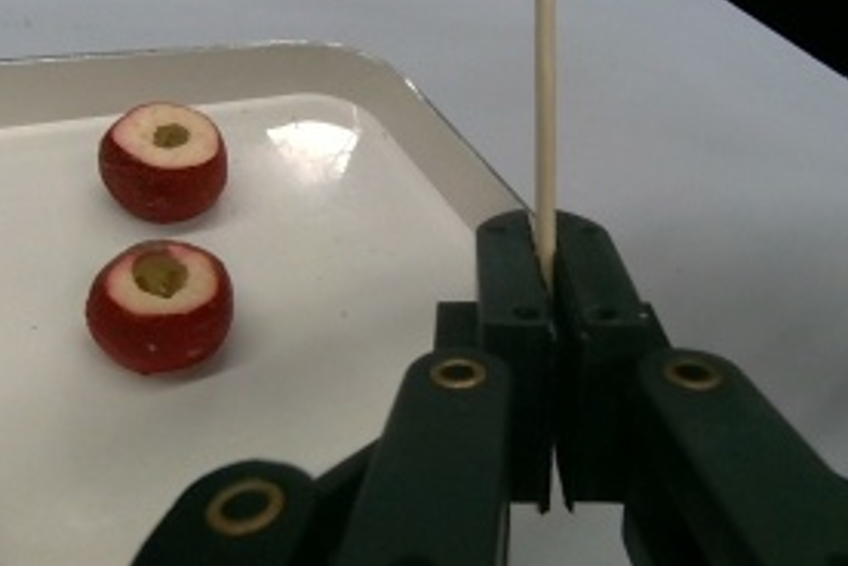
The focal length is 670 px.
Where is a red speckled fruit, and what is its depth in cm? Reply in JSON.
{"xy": [161, 287], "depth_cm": 14.6}
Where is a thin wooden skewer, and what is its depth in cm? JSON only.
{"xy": [542, 238], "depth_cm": 9.3}
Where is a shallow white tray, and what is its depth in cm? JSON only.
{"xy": [44, 450], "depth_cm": 12.8}
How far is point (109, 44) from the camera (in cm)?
23.2
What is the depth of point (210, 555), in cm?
5.1
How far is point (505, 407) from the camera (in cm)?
6.5
